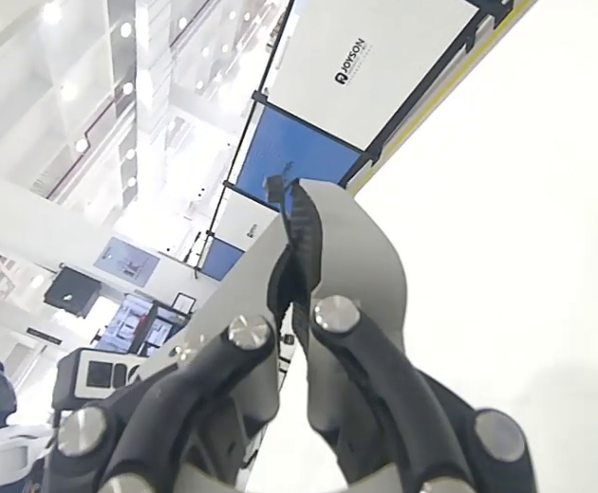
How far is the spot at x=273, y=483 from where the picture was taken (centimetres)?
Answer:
49.0
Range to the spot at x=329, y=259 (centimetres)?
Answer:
10.4
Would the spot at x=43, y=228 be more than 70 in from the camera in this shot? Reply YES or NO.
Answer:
YES
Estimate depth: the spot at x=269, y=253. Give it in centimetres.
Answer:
11.4
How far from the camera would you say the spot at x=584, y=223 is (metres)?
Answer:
0.217
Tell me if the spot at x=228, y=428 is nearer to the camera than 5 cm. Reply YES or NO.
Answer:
NO
